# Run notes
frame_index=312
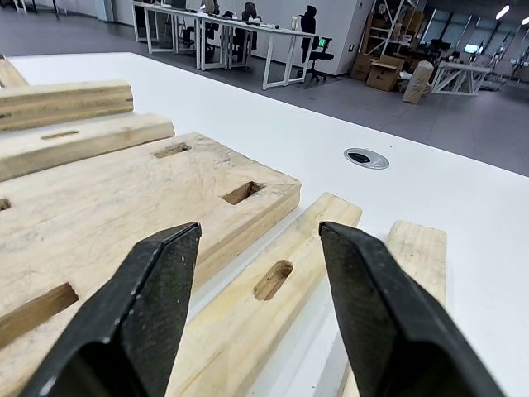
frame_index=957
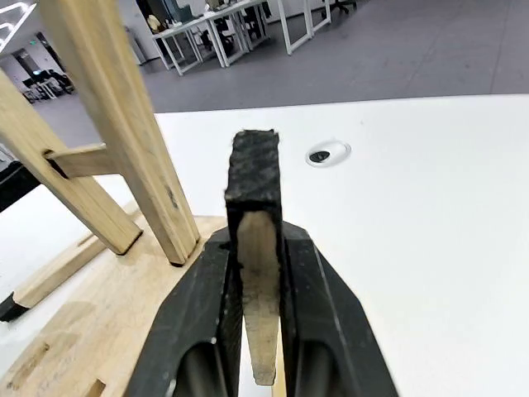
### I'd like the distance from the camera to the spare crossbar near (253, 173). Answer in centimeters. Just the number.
6.3

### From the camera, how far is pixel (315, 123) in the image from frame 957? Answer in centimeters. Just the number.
39.5

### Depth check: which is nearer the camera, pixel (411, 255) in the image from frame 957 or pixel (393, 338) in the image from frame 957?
pixel (393, 338) in the image from frame 957

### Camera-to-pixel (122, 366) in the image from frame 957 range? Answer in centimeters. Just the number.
18.6

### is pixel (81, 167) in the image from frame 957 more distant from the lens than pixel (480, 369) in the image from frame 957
Yes.

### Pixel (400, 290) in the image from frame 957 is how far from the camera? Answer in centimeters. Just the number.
18.9

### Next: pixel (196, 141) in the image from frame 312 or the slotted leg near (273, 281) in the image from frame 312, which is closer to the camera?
slotted leg near (273, 281) in the image from frame 312

